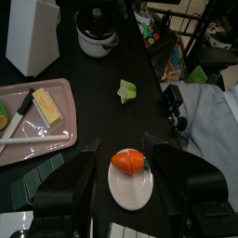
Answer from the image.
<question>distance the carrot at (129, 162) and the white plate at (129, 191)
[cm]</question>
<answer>Close to 3.9 centimetres.</answer>
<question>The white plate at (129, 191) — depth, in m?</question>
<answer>0.251 metres, roughly.</answer>
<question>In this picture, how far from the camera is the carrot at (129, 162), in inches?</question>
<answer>Roughly 9.7 inches from the viewpoint.</answer>
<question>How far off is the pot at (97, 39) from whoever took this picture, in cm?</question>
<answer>Around 32.5 centimetres.</answer>
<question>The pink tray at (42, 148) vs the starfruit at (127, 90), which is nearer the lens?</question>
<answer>The nearer one is the pink tray.</answer>
